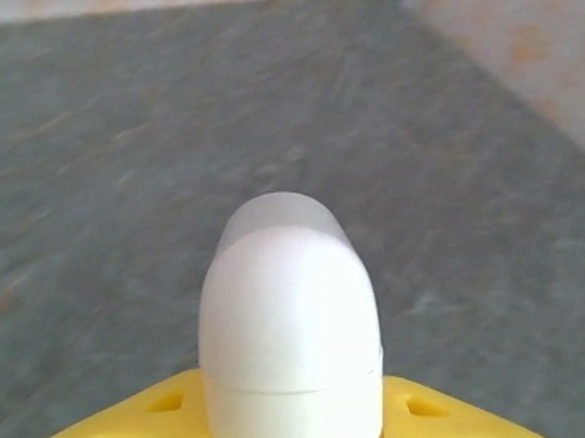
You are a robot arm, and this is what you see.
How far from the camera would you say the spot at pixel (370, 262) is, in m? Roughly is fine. Approximately 0.45 m
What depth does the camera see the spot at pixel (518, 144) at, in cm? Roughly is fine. Approximately 64 cm
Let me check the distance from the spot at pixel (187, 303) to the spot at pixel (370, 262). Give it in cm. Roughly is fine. Approximately 14 cm
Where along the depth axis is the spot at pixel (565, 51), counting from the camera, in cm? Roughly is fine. Approximately 71 cm
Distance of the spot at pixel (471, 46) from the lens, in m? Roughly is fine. Approximately 0.80 m
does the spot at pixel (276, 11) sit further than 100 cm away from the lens No
